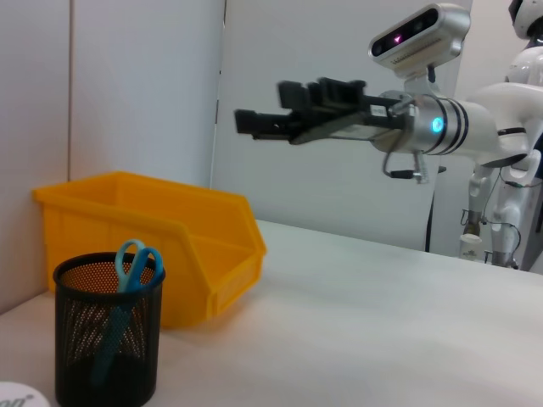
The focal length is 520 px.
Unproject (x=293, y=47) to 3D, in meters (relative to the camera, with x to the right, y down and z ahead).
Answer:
(0.048, -0.269, 0.881)

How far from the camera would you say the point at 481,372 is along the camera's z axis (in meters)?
0.517

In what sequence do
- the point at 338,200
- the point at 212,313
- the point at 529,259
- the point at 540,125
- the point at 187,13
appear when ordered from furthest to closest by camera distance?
1. the point at 529,259
2. the point at 540,125
3. the point at 338,200
4. the point at 187,13
5. the point at 212,313

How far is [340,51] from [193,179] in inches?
13.13

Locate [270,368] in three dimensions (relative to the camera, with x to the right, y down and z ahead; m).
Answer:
(0.004, 0.152, 0.485)

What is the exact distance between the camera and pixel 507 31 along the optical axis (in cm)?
241.3

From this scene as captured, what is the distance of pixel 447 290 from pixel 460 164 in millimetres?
2003

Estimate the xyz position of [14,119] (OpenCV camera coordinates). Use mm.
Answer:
(-241, -84, 503)

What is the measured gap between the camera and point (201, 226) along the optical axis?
628 millimetres

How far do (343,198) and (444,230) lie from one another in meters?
1.928

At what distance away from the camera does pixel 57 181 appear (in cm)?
57.4

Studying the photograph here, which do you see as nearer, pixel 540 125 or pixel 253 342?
pixel 253 342

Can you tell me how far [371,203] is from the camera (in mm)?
902

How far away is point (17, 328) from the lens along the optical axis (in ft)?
1.667

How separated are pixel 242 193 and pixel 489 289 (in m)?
0.457

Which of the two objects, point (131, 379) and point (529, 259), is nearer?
point (131, 379)

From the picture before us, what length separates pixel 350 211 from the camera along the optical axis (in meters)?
0.916

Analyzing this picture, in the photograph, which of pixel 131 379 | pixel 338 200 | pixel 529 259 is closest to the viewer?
pixel 131 379

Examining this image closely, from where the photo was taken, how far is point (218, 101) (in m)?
0.949

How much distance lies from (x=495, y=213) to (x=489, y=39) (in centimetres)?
101.5

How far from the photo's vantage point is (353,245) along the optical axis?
859 millimetres

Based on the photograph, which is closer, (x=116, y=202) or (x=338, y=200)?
(x=116, y=202)

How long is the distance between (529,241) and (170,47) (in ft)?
5.758
